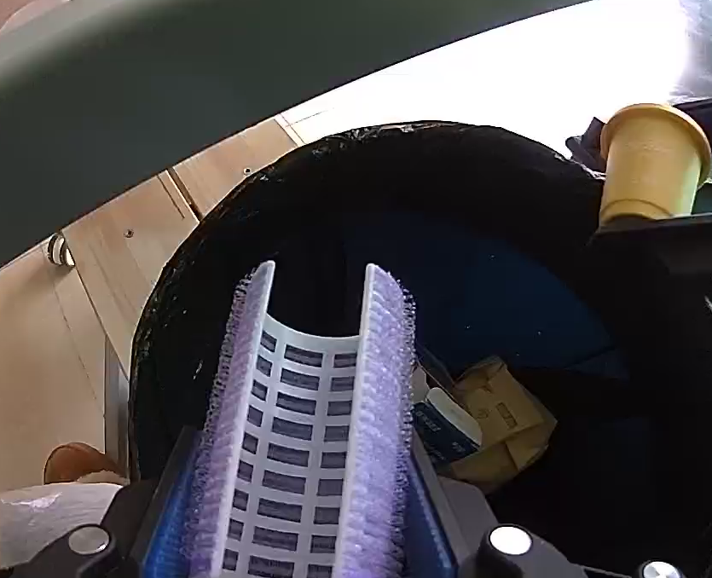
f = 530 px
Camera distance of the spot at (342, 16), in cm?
Estimated at 8.6 cm.
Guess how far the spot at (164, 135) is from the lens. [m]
Maybe 0.082 m.
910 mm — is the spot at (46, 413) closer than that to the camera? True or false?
true
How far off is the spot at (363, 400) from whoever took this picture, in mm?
Roughly 97 mm.
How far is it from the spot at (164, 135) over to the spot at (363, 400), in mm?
Close to 60 mm.
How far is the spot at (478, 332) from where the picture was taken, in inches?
11.4 in.
